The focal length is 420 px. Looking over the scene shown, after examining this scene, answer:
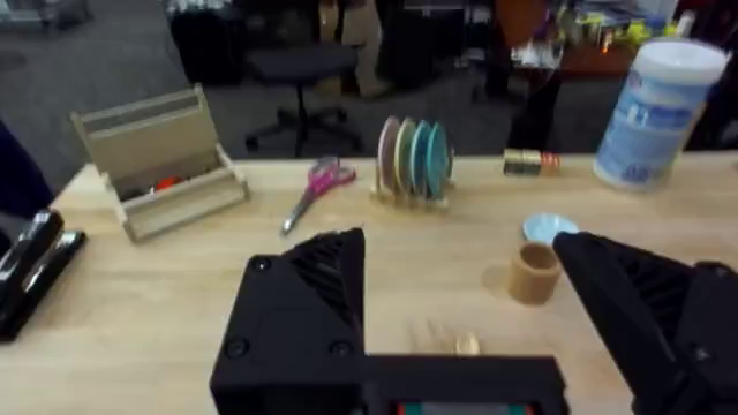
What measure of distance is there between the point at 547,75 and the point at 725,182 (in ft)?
2.676

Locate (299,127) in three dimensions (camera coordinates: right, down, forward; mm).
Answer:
(-383, -487, 2424)

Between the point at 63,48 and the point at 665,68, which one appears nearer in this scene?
the point at 665,68

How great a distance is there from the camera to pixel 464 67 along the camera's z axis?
3.432 metres

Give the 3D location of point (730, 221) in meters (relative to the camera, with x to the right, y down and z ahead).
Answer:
(0.547, 0.015, 0.629)

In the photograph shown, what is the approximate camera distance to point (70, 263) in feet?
1.890

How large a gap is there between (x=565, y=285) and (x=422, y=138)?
0.890ft

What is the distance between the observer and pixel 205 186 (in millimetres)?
654

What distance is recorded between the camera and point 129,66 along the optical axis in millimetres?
3534

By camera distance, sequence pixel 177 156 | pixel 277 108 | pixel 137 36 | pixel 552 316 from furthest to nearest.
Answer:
pixel 137 36 → pixel 277 108 → pixel 177 156 → pixel 552 316

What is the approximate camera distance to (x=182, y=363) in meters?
0.457

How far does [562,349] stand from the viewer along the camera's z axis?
46.6 cm

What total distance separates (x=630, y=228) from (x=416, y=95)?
2.586 metres

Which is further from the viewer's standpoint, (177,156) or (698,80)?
(177,156)

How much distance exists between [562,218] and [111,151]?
26.65 inches

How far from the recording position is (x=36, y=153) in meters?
2.467

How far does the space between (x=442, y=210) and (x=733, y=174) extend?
0.523 m

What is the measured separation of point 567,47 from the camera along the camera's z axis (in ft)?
4.946

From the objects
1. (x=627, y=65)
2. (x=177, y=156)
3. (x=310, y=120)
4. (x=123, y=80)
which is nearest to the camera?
(x=177, y=156)

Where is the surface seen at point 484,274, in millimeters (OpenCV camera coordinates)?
(157, 83, 552)

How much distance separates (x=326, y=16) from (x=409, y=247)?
259.7 centimetres

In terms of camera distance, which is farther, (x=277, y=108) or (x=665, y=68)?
(x=277, y=108)

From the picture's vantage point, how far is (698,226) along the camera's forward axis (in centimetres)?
62.0
